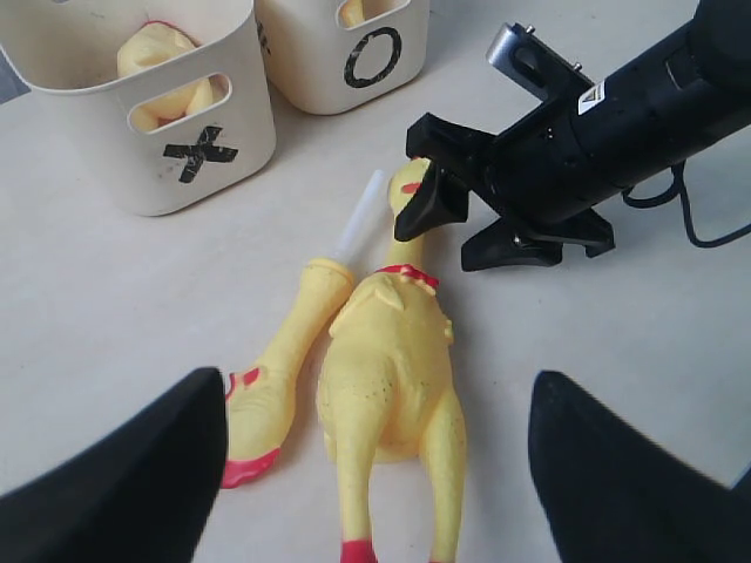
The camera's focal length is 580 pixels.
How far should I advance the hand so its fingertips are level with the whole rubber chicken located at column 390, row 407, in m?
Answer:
Around 0.166 m.
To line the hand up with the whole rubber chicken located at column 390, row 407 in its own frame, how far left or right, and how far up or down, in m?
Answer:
0.007 m to the right, 0.117 m down.
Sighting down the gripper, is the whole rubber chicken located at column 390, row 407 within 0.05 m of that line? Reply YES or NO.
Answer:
NO.
